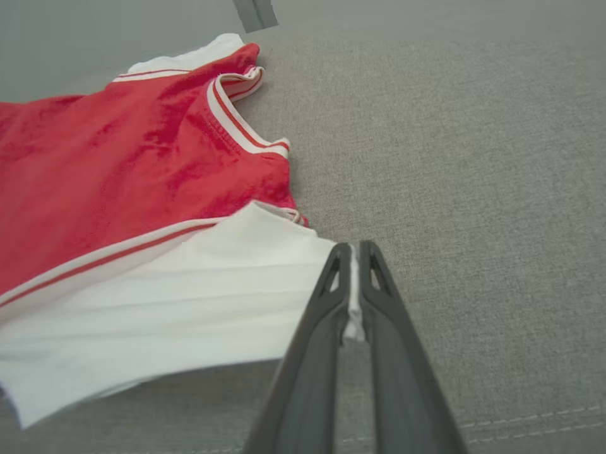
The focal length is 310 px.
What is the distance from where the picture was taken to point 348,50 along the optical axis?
0.291 m

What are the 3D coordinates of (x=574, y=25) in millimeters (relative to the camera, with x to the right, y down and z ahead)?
(240, -180, 239)

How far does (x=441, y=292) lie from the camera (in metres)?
0.143

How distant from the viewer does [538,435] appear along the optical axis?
106mm

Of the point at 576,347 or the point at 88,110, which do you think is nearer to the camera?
the point at 576,347

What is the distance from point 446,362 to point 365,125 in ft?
0.522

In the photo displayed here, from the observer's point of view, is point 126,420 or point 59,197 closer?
point 126,420

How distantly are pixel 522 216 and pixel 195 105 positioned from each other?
235mm

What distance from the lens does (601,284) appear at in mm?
122

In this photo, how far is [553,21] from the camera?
249mm

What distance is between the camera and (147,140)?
252 millimetres

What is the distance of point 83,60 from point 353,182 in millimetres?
861

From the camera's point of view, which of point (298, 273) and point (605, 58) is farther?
point (605, 58)

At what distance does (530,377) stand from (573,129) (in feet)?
0.503

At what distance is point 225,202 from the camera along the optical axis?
7.81 inches

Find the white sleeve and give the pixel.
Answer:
[179, 297]

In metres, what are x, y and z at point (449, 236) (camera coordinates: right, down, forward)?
(0.077, 0.005, 0.155)

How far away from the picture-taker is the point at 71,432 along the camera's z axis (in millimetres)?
165
